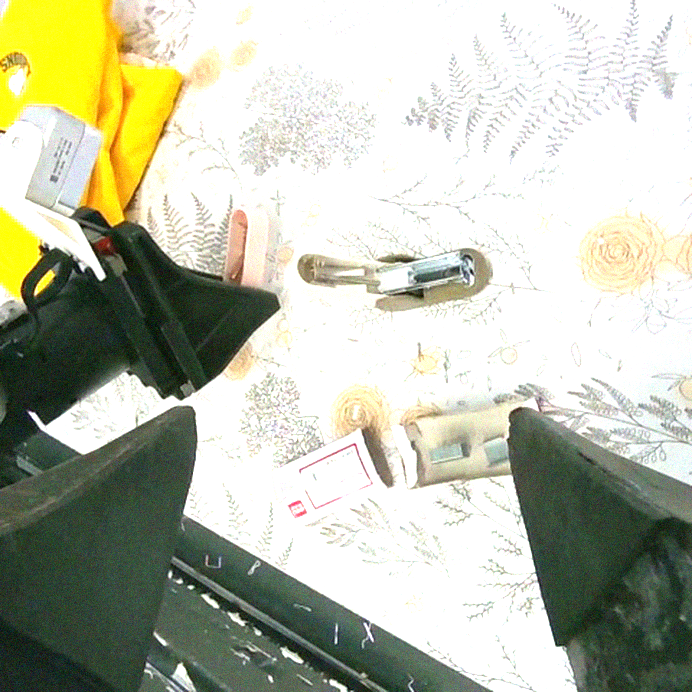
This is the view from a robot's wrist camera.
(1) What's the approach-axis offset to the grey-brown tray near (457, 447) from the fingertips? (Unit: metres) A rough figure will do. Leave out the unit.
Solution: 0.07
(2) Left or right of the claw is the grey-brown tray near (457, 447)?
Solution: right
